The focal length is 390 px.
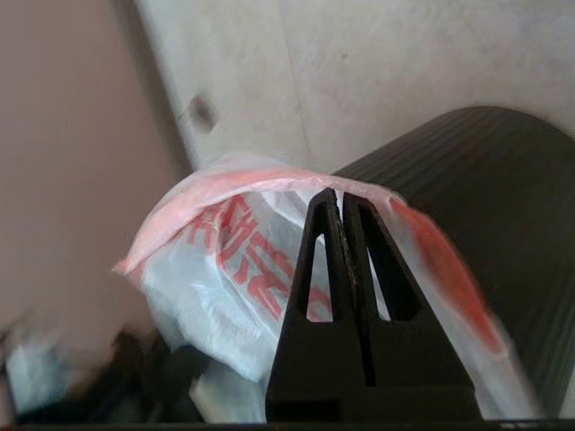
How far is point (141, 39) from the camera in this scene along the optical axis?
0.623 meters

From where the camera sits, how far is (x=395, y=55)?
35.3 cm

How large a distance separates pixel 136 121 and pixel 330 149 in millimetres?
363

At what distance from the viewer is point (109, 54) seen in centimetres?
60.2

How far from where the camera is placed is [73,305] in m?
0.635

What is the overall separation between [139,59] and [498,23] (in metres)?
0.539

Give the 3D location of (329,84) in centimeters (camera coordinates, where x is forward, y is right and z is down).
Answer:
(42.4, 4.6, -14.4)

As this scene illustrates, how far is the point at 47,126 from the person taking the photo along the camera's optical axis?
563 mm

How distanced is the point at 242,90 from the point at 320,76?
0.146 meters

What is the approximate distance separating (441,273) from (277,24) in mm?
400

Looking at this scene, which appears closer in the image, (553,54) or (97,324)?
(553,54)

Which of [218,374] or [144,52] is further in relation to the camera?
[144,52]

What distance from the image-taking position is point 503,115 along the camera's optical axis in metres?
0.294

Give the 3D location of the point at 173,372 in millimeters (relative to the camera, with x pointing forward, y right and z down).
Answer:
(280, -81, 112)

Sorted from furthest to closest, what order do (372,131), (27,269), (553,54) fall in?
1. (27,269)
2. (372,131)
3. (553,54)

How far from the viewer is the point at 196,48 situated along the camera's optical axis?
1.848ft

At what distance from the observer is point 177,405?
274 mm
